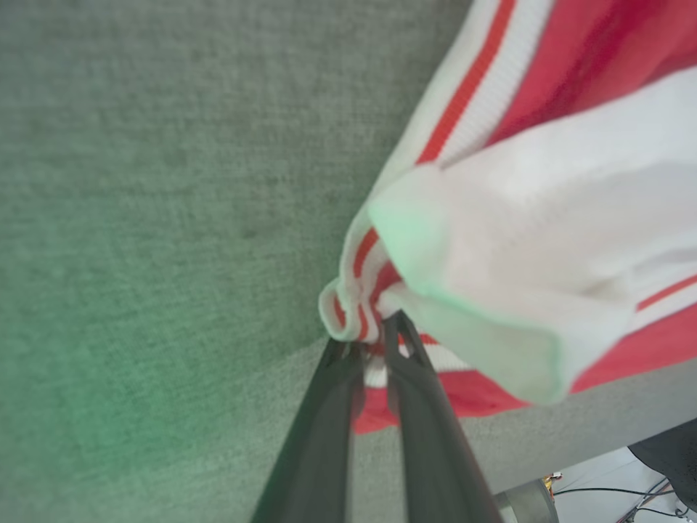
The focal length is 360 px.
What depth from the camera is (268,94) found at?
0.066m

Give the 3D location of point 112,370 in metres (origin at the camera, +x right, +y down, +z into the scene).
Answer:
(-0.053, 0.024, 0.085)

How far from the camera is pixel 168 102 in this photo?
0.063 m

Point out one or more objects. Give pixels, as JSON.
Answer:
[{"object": "white sleeve", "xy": [644, 181]}]

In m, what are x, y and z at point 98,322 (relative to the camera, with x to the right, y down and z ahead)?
(-0.052, 0.013, 0.079)

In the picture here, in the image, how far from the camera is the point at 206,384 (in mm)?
93

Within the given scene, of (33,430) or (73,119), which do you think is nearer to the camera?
(73,119)

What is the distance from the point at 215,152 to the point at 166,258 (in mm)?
24

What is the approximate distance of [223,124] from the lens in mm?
67

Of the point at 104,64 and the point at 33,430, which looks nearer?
the point at 104,64

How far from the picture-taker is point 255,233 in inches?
3.07

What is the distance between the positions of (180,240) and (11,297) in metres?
0.033

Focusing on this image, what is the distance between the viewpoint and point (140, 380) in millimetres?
88

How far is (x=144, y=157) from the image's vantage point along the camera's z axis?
2.62 inches

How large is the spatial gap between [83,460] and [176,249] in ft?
0.213

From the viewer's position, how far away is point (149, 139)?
0.065m
